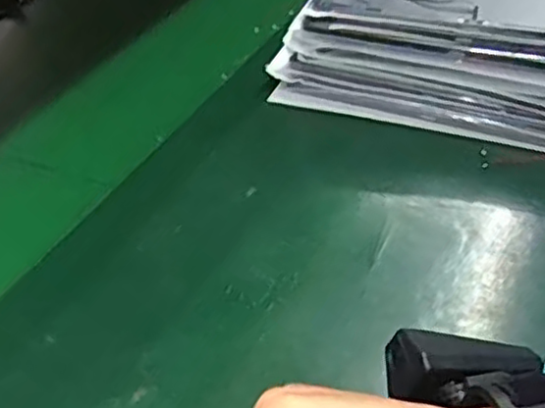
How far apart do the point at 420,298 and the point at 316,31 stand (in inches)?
9.55

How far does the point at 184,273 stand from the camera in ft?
1.471

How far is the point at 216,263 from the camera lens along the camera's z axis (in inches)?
17.94

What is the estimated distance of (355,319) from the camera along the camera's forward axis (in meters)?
0.407

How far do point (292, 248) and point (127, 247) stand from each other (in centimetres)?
10.5

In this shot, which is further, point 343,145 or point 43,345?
point 343,145

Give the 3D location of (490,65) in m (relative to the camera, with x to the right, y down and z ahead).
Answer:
(0.164, -0.105, 0.515)

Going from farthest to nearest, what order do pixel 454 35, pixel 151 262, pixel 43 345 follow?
1. pixel 454 35
2. pixel 151 262
3. pixel 43 345

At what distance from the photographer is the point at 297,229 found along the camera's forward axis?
48.3 centimetres

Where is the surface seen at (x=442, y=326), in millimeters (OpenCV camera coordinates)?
(101, 73, 408)

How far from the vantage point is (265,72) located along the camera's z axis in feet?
1.968

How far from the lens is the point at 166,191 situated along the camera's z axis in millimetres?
498

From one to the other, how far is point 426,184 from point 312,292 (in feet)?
0.453

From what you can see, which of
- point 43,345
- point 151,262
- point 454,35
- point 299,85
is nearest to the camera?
point 43,345

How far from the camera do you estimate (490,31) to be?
0.511m

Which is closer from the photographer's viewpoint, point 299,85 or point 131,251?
point 131,251

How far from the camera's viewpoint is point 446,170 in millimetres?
522

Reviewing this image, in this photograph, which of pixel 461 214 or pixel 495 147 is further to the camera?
pixel 495 147

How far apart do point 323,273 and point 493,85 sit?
21.0cm

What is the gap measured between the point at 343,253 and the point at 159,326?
0.399ft

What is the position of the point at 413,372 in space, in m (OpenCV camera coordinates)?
(0.061, 0.073, 0.301)

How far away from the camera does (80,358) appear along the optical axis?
40.0 centimetres
